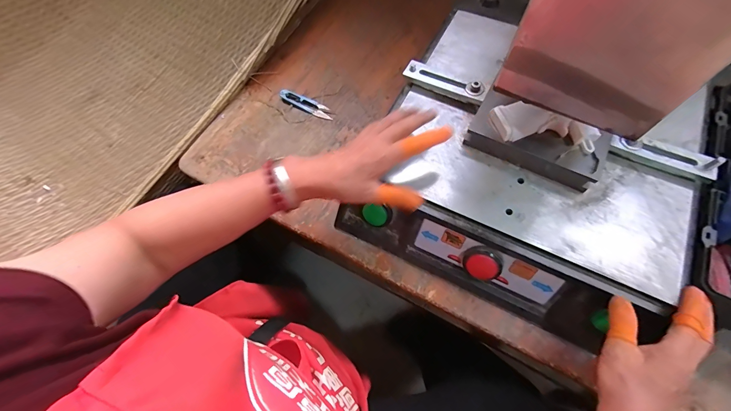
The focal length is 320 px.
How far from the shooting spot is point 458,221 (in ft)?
1.239

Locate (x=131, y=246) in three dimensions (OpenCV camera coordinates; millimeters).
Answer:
(-221, 39, 304)

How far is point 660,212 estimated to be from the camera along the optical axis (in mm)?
362

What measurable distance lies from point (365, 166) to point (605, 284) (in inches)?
11.11

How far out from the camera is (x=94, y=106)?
0.838 meters

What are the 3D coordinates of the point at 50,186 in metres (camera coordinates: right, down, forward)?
(-0.715, -0.042, 0.733)

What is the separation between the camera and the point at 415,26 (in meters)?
0.631

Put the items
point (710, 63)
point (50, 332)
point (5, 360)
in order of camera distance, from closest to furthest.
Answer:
point (5, 360) → point (50, 332) → point (710, 63)

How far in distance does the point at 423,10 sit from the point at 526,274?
1.801 feet

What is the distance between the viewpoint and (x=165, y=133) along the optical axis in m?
0.779

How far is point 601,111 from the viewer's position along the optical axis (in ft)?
0.898

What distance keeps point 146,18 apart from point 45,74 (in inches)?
12.81

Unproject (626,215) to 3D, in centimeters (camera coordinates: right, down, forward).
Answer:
(29.2, 1.1, 36.0)

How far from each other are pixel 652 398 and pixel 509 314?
0.481 feet

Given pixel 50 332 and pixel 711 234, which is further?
pixel 711 234

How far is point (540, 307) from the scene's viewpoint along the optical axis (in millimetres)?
388

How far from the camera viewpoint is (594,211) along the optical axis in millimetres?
367

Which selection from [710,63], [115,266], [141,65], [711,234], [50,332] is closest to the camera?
[50,332]

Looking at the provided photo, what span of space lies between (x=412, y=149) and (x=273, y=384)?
0.835 ft

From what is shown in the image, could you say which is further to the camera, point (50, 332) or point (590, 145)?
point (590, 145)

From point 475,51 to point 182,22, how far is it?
2.599 ft

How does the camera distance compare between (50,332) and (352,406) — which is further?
(352,406)

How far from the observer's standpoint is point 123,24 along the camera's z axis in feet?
2.918
